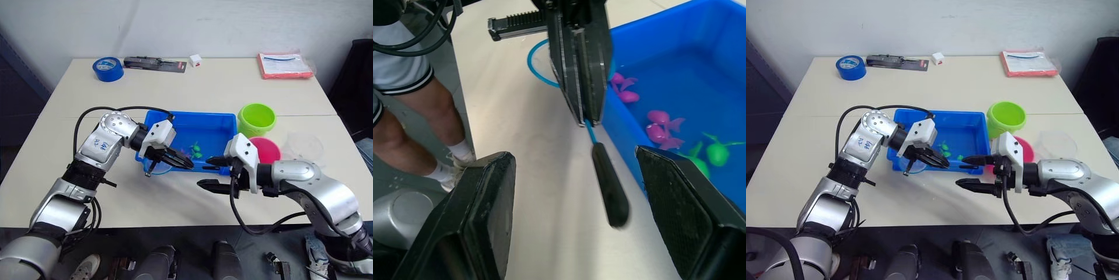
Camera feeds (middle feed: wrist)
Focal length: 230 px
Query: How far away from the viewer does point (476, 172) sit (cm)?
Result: Its depth is about 7.0 cm.
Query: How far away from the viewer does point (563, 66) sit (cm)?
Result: Its depth is about 11.6 cm.
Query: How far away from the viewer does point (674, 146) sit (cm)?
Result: Its depth is about 23.0 cm.
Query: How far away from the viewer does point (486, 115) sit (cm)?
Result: Its depth is about 33.0 cm.
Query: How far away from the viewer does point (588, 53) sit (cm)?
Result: Its depth is about 11.7 cm.
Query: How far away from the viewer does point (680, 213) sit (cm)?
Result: Its depth is about 6.7 cm.
